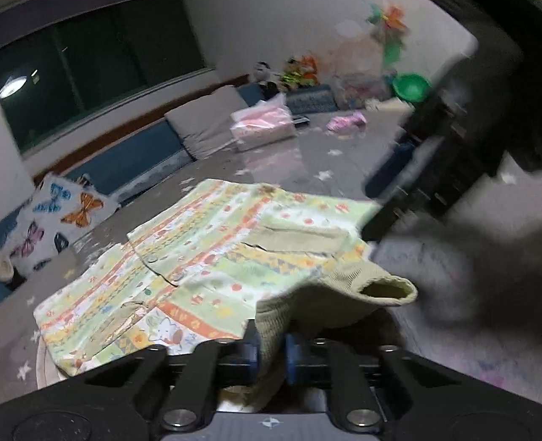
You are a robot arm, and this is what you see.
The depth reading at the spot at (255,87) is 8.1 ft.
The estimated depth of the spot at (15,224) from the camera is 4.0 ft.
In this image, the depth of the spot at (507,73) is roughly 0.4 ft.
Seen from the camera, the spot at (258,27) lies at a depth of 7.8 ft.
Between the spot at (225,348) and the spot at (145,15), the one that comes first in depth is the spot at (225,348).
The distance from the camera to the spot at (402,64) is 5.9 ft.
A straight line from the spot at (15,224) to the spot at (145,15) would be 7.8 ft long.
